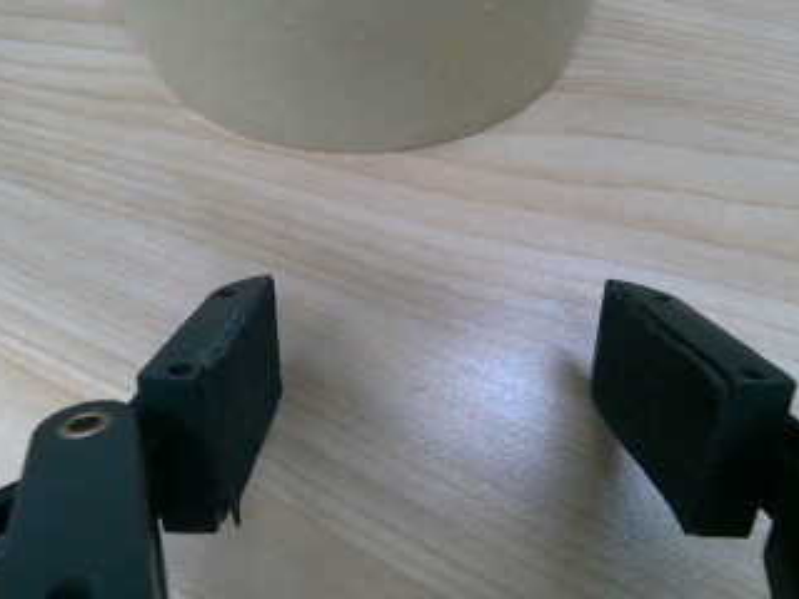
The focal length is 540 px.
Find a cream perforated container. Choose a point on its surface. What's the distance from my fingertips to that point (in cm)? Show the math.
Where the fingertips would meet: at (436, 330), depth ≈ 11.2 cm
Cream perforated container: at (338, 76), depth ≈ 11.6 cm
Forward = object depth − fingertip depth = 11.6 − 11.2 = 0.4 cm
Right of the fingertips ≈ -2.1 cm
Down from the fingertips ≈ -5.4 cm
Total distance = √(forward² + right² + down²) = √(0.4² + (-2.1)² + (-5.4)²) = 5.8 cm
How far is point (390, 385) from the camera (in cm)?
10.6
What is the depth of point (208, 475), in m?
0.066
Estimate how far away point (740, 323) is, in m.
0.114
